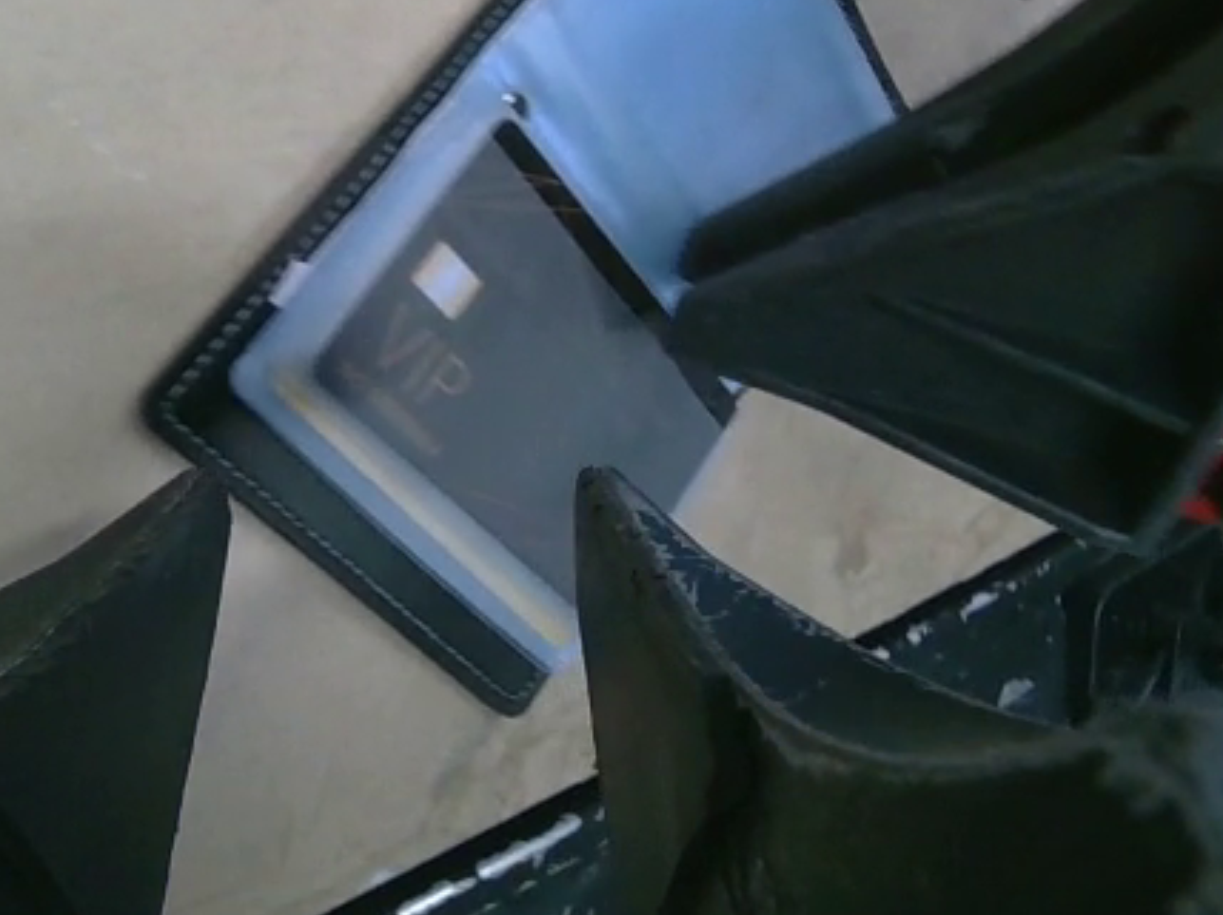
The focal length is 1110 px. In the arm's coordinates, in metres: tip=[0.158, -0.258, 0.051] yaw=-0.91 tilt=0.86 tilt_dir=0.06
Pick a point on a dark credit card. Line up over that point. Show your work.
Dark credit card: at (506, 360)
Where the gripper would land: (281, 431)
Gap right in the image ≈ 0.042 m
Gap up in the image ≈ 0.008 m
Image right, in the arm's axes = (cos(yaw), sin(yaw)) = (cos(-0.91), sin(-0.91)) = (0.614, -0.790)
Image up, in the arm's axes = (-sin(yaw), cos(yaw)) = (0.790, 0.614)
Move = gap right × image right + gap up × image up = 0.042 × (0.614, -0.790) + 0.008 × (0.790, 0.614) = (0.032, -0.028) m
New position = tip + move = (0.158, -0.258) + (0.032, -0.028) = (0.190, -0.286) m
Length of the move = √(0.032² + (-0.028)²) = 0.043 m
Already lined up (within 0.02 m)? 0.043 ≥ 0.02, so no
